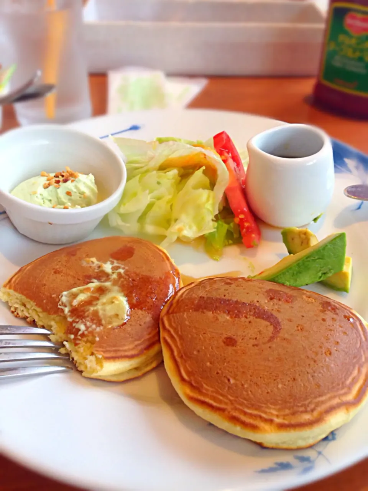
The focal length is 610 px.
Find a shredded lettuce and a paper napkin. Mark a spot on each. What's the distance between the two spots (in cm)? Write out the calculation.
Shredded lettuce: at (169, 190), depth ≈ 39.6 cm
Paper napkin: at (150, 89), depth ≈ 54.0 cm
Difference in the image plane ≈ 10.4 cm
Depth difference = 54.0 - 39.6 = 14.4 cm
Distance = √(difference in the image plane² + depth difference²) = √(10.4² + 14.4²) = 17.8 cm
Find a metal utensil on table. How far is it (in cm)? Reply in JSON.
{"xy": [34, 93], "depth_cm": 46.6}
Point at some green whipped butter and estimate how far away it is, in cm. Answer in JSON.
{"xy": [58, 189], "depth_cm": 36.1}
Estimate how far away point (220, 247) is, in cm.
37.8
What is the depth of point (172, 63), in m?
0.57
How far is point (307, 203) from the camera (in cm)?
37.1
